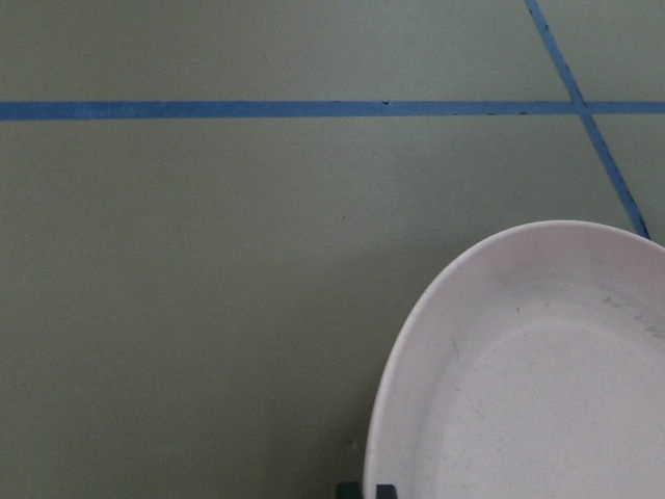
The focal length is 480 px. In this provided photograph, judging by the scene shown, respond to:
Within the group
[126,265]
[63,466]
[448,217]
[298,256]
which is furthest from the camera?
[448,217]

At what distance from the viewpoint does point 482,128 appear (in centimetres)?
27.6

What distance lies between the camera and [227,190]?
0.219 m

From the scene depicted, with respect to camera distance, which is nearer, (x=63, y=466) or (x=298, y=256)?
(x=63, y=466)

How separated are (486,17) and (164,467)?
31.8 cm

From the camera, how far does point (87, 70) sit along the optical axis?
22.6 centimetres

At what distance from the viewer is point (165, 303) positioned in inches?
7.57

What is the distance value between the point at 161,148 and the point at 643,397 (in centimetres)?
25.1

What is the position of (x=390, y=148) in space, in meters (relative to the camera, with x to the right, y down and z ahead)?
(0.030, -0.054, 0.252)

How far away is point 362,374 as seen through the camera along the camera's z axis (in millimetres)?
199

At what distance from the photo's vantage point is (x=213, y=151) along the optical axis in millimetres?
226

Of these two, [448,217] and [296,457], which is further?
[448,217]

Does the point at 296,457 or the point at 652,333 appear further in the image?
the point at 652,333

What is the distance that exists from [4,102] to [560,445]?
0.282 metres

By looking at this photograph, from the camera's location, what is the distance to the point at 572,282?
221 millimetres

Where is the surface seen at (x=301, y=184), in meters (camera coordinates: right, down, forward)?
(-0.015, -0.032, 0.230)

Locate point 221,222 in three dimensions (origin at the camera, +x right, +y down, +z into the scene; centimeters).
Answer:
(-4.9, -1.3, 21.2)

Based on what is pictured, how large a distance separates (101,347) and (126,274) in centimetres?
3.0

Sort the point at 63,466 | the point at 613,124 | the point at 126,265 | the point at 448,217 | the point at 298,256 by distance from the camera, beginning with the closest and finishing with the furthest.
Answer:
1. the point at 63,466
2. the point at 126,265
3. the point at 298,256
4. the point at 448,217
5. the point at 613,124

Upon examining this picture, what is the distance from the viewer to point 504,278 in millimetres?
205

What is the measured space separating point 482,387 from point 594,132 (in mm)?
192

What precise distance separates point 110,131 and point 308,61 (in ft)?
0.360

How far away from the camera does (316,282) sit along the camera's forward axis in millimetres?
211
